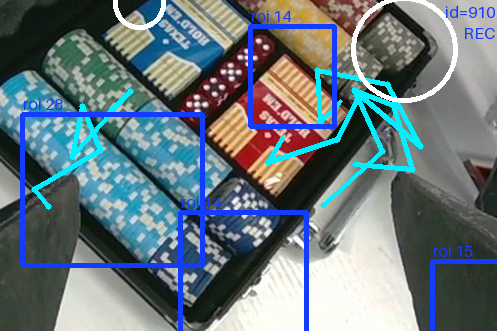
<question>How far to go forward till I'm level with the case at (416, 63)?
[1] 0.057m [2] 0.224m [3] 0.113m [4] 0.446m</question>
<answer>2</answer>
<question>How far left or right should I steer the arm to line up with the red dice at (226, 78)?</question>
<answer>Left by 0.008m.</answer>
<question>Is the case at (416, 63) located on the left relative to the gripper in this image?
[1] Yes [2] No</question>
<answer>2</answer>
